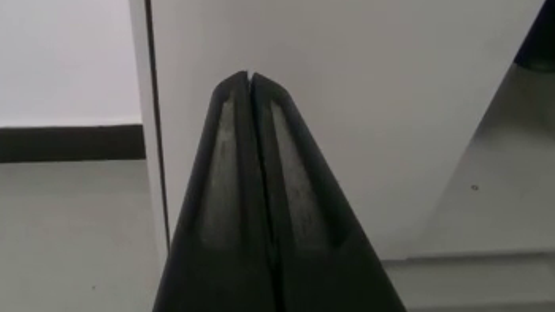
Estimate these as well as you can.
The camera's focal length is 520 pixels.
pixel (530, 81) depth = 76.3 cm
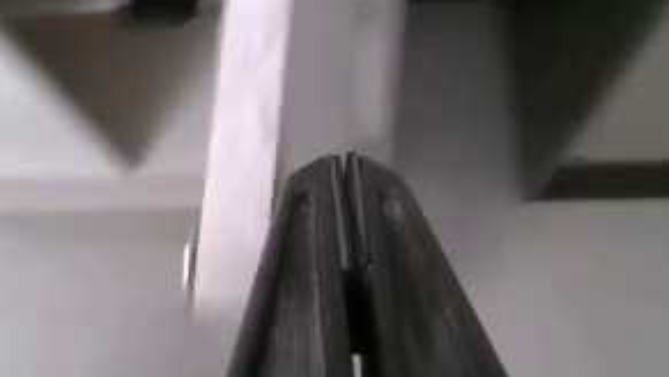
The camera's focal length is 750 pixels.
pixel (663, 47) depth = 60.1 cm
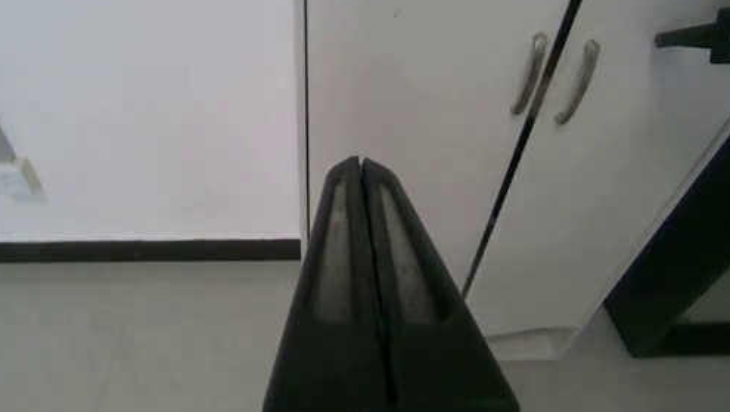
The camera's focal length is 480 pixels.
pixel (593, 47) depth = 51.2 cm
